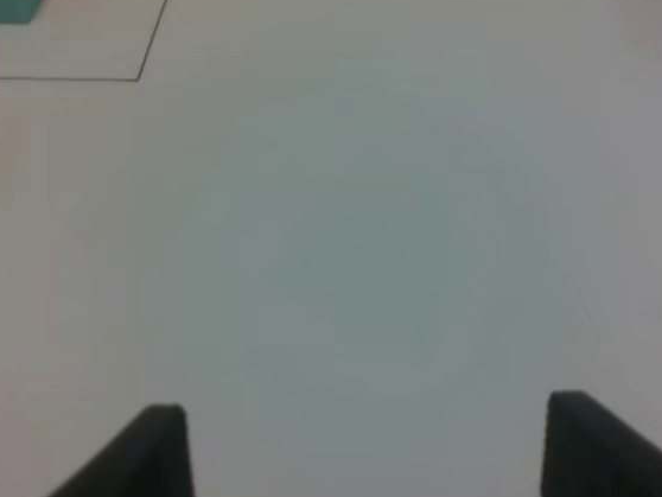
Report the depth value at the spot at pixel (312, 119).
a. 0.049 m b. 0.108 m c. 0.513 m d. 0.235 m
c. 0.513 m

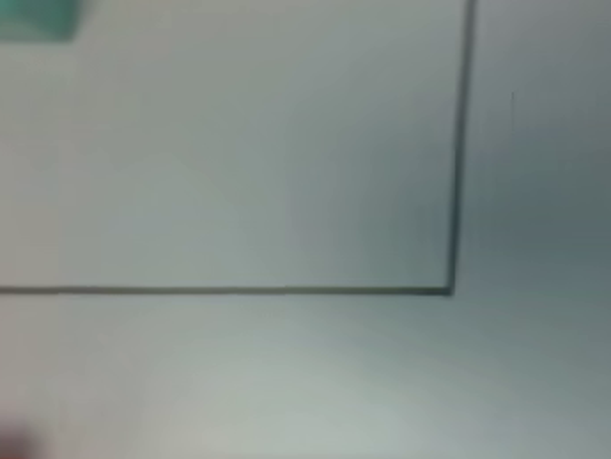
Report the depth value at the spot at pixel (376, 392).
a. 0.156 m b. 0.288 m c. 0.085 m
b. 0.288 m

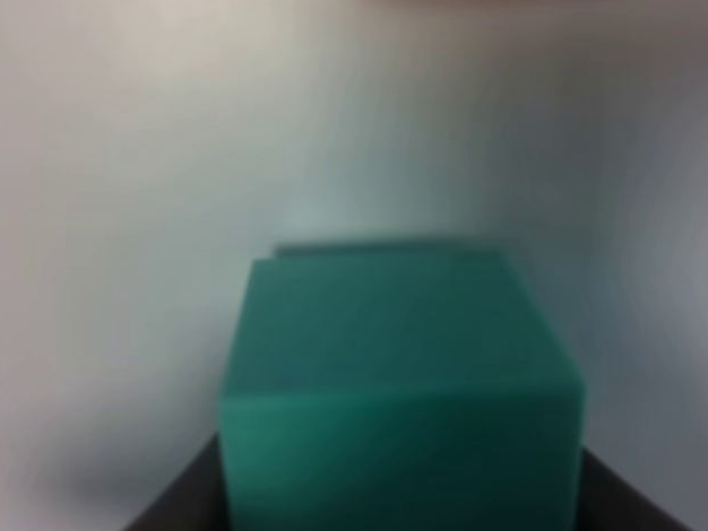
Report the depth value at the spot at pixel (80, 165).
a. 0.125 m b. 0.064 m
a. 0.125 m

